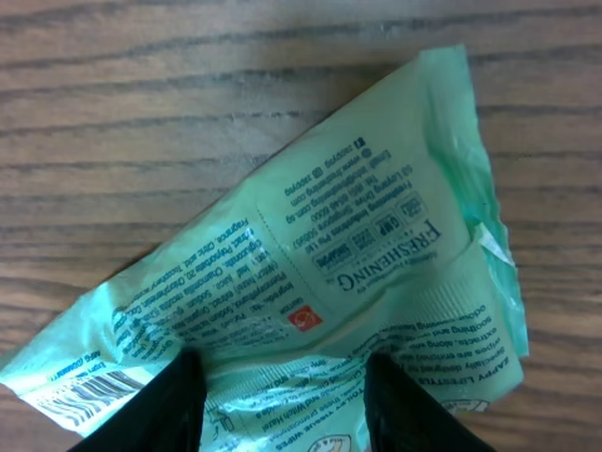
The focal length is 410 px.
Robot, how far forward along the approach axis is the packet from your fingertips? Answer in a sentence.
Ignoring sideways offset, the packet is ahead of the fingertips along the tool axis by 1.0 cm.
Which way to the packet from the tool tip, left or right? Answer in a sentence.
With respect to the fingers, the packet is located on the right.
